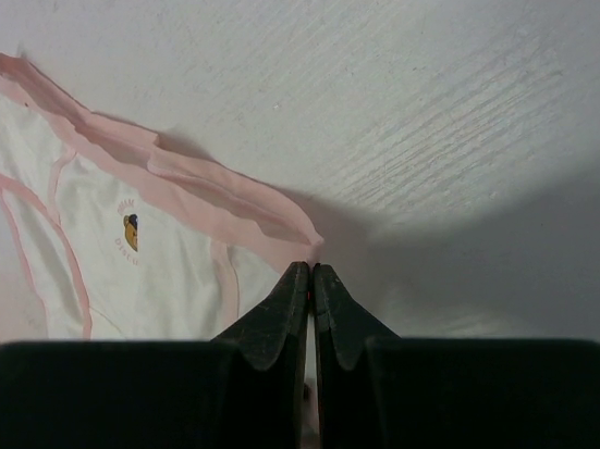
Between the point at column 540, row 65 and the point at column 132, row 204, the nearer to the camera turns out to be the point at column 540, row 65.
The depth of the point at column 88, row 179 is 22 cm.
Judging by eye, the point at column 96, row 272 is 24 cm from the camera.
Seen from the camera, the point at column 382, row 152 lies at a depth of 15 cm.
